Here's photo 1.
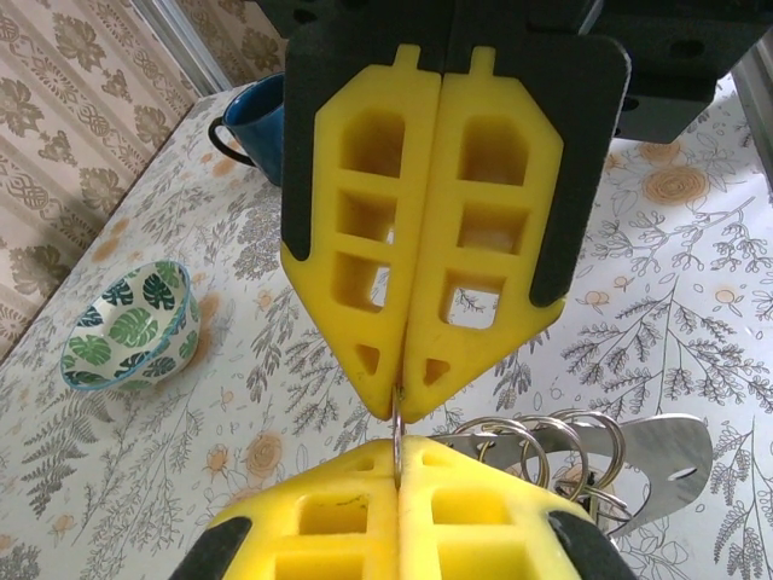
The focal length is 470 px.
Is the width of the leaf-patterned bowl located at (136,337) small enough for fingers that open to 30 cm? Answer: Yes
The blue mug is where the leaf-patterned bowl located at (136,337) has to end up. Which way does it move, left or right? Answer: Right
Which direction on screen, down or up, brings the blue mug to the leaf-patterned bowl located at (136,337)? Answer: Down
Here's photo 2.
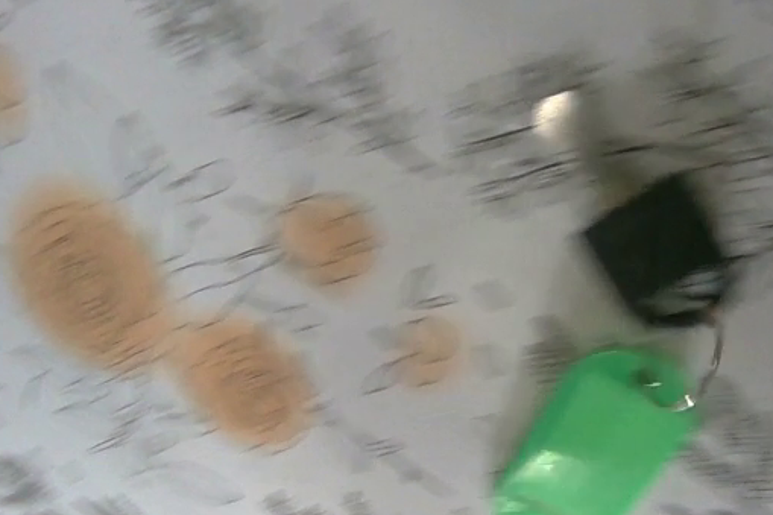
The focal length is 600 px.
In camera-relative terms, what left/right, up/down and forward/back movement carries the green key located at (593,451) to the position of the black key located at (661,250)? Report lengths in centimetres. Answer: Right by 0.6 cm, up by 3.3 cm, back by 1.4 cm
